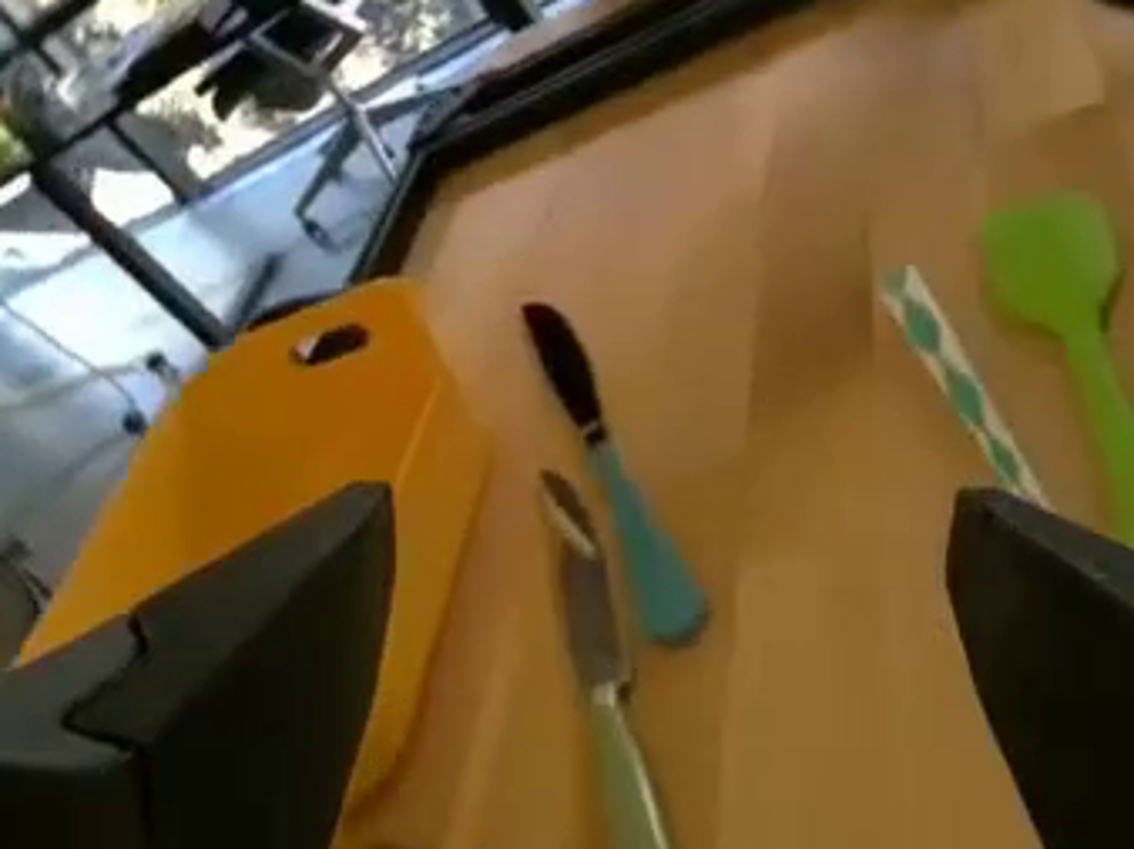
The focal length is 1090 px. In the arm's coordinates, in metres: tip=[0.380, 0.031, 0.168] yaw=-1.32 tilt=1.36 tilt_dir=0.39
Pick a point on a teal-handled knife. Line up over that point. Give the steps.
Teal-handled knife: at (652, 562)
Going straight down, the gripper lands: below the picture
Offset right in the picture ≈ -0.085 m
Offset up in the picture ≈ 0.181 m
Picture right, in the arm's axes = (cos(yaw), sin(yaw)) = (cos(-1.32), sin(-1.32)) = (0.248, -0.969)
Picture up, in the arm's axes = (-sin(yaw), cos(yaw)) = (0.969, 0.248)
Move = offset right × picture right + offset up × picture up = -0.085 × (0.248, -0.969) + 0.181 × (0.969, 0.248) = (0.154, 0.127) m
New position = tip + move = (0.380, 0.031) + (0.154, 0.127) = (0.534, 0.158) m
Length of the move = √(0.154² + 0.127²) = 0.200 m
Already lined up (within 0.02 m)? 0.200 ≥ 0.02, so no
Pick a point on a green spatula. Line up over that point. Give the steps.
Green spatula: at (1088, 367)
Going straight down, the gripper lands: below the picture
Offset right in the picture ≈ 0.064 m
Offset up in the picture ≈ 0.181 m
Picture right, in the arm's axes = (cos(yaw), sin(yaw)) = (cos(-1.32), sin(-1.32)) = (0.248, -0.969)
Picture up, in the arm's axes = (-sin(yaw), cos(yaw)) = (0.969, 0.248)
Move = offset right × picture right + offset up × picture up = 0.064 × (0.248, -0.969) + 0.181 × (0.969, 0.248) = (0.191, -0.017) m
New position = tip + move = (0.380, 0.031) + (0.191, -0.017) = (0.571, 0.014) m
Length of the move = √(0.191² + (-0.017)²) = 0.192 m
Already lined up (within 0.02 m)? 0.192 ≥ 0.02, so no
